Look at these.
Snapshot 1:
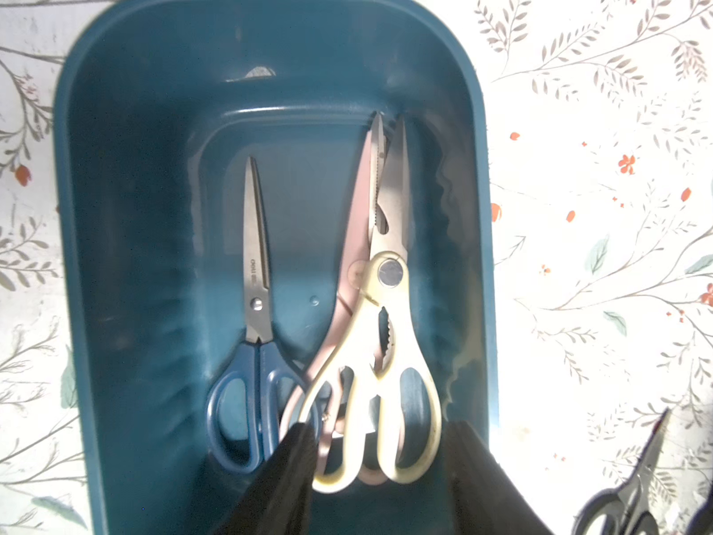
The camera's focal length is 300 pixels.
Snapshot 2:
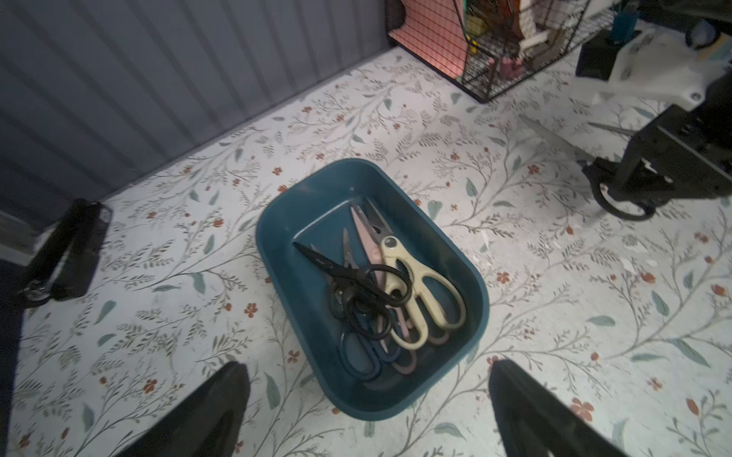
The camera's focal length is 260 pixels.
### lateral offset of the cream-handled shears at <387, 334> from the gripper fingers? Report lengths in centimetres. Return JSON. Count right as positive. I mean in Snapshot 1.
{"right_cm": 0.6}

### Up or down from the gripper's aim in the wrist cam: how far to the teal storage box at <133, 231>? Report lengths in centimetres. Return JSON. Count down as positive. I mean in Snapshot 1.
{"down_cm": -4.0}

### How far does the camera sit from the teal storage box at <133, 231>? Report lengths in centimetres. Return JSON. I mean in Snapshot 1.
{"estimate_cm": 13.6}

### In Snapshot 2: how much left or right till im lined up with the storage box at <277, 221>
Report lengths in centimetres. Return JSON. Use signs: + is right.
{"right_cm": -10.9}

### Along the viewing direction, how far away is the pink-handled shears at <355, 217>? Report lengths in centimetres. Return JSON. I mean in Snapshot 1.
{"estimate_cm": 17.7}

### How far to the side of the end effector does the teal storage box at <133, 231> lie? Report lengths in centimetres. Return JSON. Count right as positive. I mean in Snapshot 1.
{"right_cm": -11.0}

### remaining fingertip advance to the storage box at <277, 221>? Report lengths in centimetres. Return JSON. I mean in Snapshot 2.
{"estimate_cm": 22.4}

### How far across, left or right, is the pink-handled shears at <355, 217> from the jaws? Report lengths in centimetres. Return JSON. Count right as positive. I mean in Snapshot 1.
{"right_cm": -1.2}

